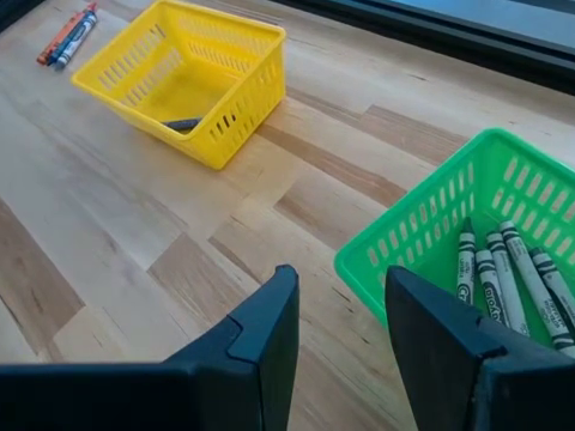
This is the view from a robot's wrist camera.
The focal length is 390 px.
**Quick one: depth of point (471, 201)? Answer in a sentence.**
The camera is 22.0 centimeters from point (471, 201).

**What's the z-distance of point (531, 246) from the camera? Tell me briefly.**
Around 21.2 centimeters.

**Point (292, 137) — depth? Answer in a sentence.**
Point (292, 137) sits about 30.6 centimeters away.

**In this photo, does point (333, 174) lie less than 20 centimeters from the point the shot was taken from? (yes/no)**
no

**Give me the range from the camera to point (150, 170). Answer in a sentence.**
I'd estimate 33.1 centimeters.

